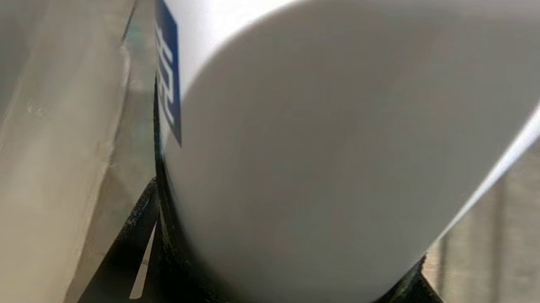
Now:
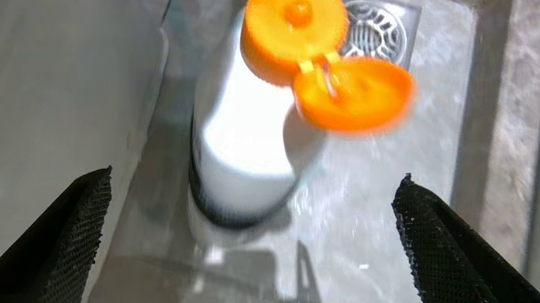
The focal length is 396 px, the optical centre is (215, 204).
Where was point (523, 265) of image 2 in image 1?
[443, 248]
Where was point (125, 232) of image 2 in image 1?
[95, 236]
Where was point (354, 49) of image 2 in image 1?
hidden
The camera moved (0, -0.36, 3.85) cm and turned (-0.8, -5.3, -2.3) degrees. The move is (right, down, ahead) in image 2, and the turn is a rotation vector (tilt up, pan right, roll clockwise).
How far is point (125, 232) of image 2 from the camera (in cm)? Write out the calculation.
In image 1: (95, 236)
Lens distortion: small
Without the rotation = (95, 236) rotated by (0.8, 5.3, 2.3) degrees = (133, 226)
Shift in x = 133 - 125 = 8 px, too small to triangulate
Estimated depth ≈ 36.0 cm
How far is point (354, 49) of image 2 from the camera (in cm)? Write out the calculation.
In image 1: hidden, so can't triangulate
Estimated depth ≈ 41.3 cm
